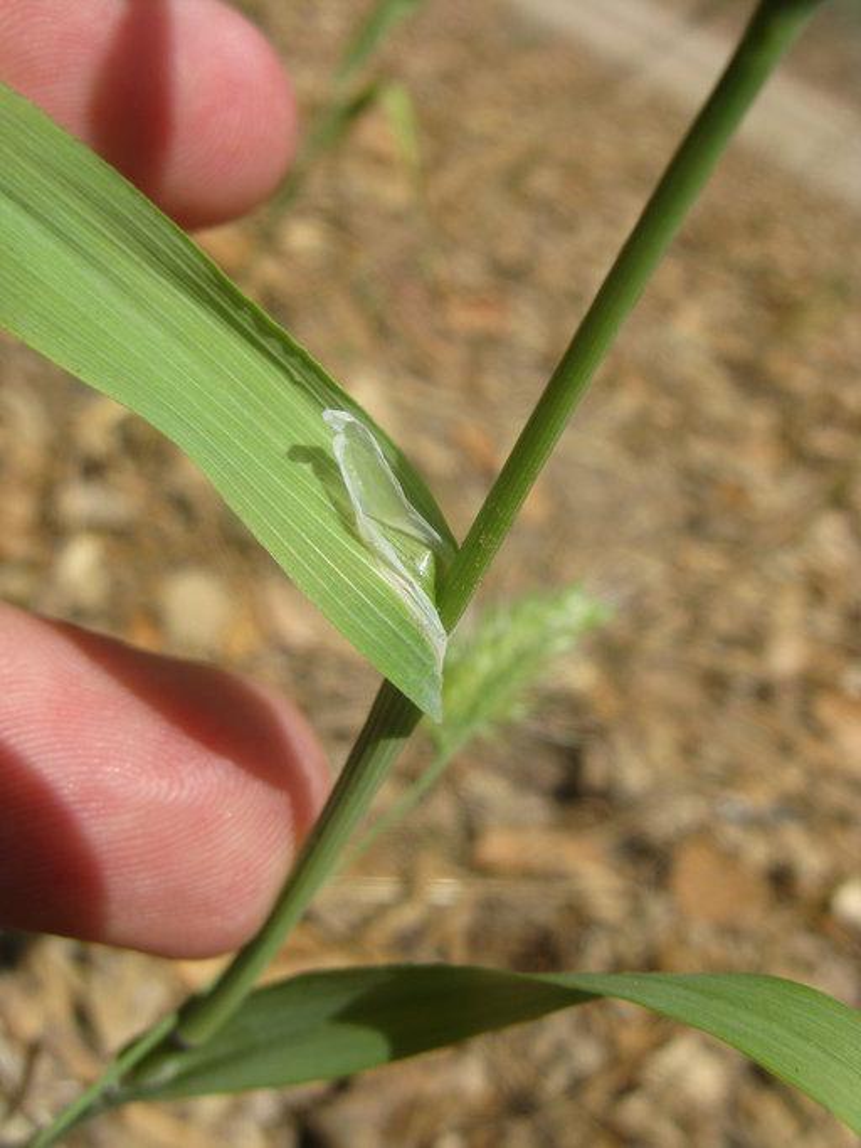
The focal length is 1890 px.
the membranous ligule at pixel (390, 521) z distance from camera - 9.7 centimetres
the membranous ligule at pixel (390, 521) length - 1.4 centimetres
